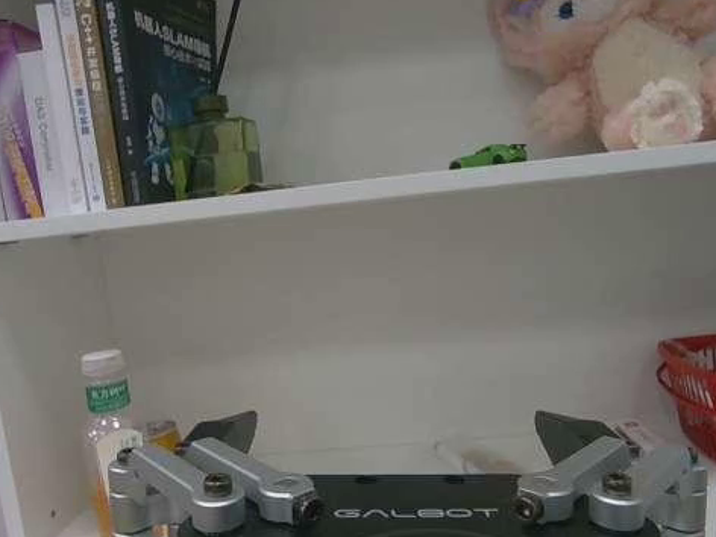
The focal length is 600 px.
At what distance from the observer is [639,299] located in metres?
0.759

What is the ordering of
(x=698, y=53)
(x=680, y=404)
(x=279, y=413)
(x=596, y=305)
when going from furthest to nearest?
(x=279, y=413)
(x=596, y=305)
(x=680, y=404)
(x=698, y=53)

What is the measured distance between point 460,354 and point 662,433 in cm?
26.9

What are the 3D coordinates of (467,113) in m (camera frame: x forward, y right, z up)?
(0.755, 0.138, 0.196)

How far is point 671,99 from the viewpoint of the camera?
0.551 m

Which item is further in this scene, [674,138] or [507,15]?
[507,15]

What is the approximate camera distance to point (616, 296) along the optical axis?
761 millimetres

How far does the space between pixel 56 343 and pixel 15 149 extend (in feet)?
0.732

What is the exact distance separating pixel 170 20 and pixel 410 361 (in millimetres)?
504

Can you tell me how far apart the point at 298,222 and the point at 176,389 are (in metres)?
0.290

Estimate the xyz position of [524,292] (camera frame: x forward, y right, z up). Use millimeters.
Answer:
(770, 215, -31)

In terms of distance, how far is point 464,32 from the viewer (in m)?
0.746

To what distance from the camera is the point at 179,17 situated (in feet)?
2.280

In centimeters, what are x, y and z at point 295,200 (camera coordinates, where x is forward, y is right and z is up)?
(54.2, -5.7, 6.1)

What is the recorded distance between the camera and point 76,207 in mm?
619

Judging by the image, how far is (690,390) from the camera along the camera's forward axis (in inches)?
25.91

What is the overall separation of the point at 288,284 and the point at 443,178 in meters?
0.331

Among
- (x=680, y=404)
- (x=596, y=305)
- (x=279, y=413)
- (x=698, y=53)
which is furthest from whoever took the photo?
(x=279, y=413)

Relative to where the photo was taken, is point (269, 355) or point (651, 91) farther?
point (269, 355)

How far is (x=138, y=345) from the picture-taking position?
826 mm

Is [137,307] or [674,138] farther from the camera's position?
[137,307]

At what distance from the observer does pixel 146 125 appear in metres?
0.624

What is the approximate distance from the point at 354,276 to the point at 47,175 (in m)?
0.373
